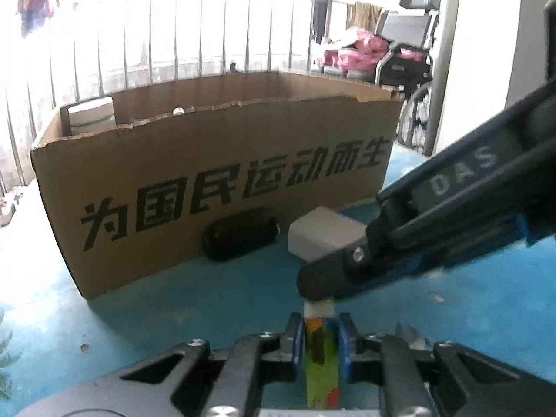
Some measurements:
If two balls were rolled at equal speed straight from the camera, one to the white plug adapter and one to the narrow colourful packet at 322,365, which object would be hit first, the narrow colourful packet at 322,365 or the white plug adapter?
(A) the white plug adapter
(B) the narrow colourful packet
B
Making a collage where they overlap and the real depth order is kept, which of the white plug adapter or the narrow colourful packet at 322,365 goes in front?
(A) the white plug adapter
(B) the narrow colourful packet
B
